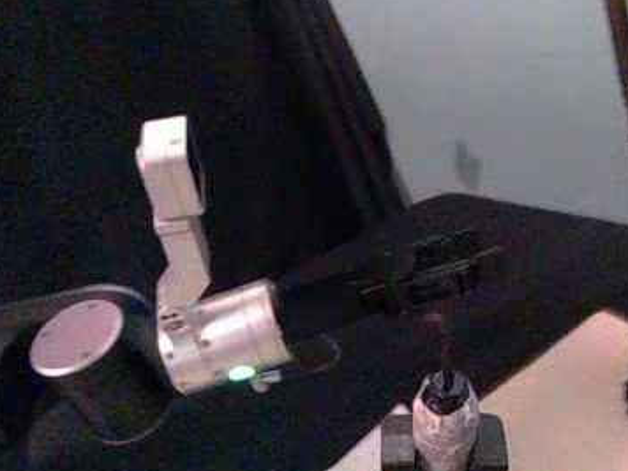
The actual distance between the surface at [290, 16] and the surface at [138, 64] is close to 22.7 cm.
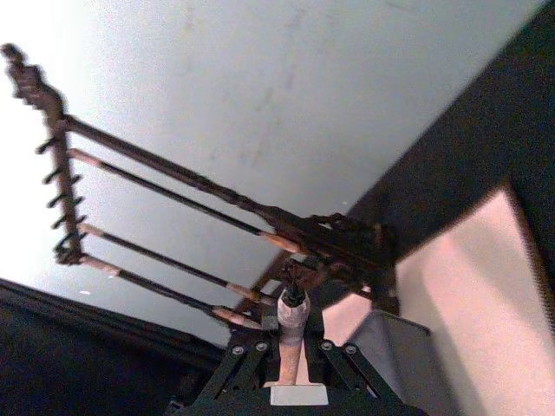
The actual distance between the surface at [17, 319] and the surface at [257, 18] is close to 114.7 cm.
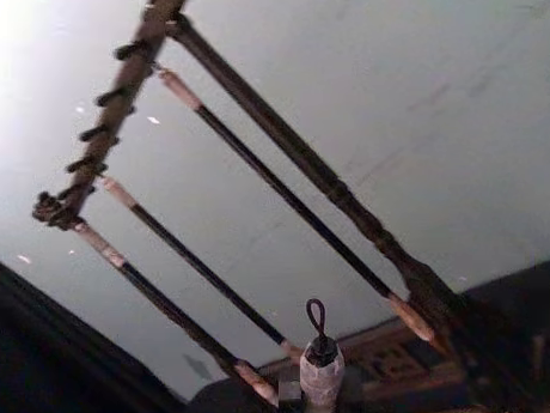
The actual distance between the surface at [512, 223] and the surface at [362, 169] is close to 14.3 cm.
